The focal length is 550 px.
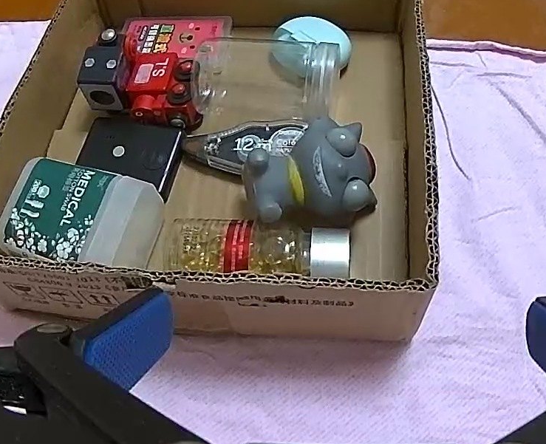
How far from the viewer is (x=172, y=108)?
1.107 ft

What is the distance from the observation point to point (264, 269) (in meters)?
0.261

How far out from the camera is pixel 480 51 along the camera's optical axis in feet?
1.294

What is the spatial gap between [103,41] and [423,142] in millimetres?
213

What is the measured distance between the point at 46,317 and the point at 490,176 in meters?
0.295

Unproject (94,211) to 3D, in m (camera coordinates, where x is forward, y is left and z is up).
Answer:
(0.281, 0.095, 0.004)

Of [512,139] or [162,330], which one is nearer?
[162,330]

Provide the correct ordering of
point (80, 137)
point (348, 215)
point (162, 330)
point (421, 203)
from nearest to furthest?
1. point (162, 330)
2. point (421, 203)
3. point (348, 215)
4. point (80, 137)

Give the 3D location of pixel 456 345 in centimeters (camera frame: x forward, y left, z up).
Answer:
(28.7, -9.9, -7.0)

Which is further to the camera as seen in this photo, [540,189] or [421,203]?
[540,189]

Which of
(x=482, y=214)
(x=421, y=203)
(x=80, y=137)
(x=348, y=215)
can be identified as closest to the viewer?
(x=421, y=203)

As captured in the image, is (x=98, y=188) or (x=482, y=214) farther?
(x=482, y=214)

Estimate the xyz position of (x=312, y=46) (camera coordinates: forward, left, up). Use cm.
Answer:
(33.5, -2.3, 11.1)

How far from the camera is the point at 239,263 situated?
261 mm

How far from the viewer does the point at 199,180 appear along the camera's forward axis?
335 mm

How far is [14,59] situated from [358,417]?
0.391 metres

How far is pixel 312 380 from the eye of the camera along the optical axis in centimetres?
28.6

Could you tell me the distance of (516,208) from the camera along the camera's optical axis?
12.80 inches

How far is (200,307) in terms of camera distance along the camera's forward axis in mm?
261

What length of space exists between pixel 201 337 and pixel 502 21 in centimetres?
35.2

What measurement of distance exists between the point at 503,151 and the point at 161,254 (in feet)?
0.760

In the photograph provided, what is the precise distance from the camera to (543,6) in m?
0.427

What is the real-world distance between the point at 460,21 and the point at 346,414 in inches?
12.91
